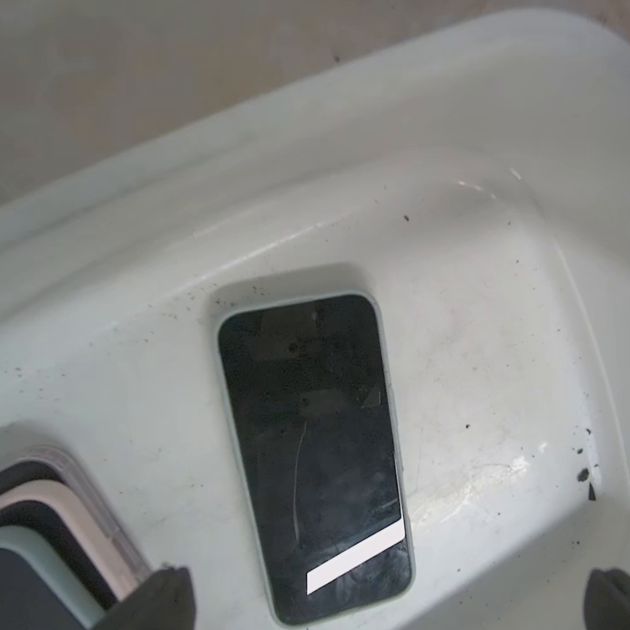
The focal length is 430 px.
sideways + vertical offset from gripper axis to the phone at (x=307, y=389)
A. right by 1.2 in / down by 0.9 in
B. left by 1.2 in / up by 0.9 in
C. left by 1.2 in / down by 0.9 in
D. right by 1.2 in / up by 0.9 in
C. left by 1.2 in / down by 0.9 in
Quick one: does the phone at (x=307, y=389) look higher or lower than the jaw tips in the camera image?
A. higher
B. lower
A. higher
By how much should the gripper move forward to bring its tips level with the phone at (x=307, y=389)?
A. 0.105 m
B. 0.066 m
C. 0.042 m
A. 0.105 m
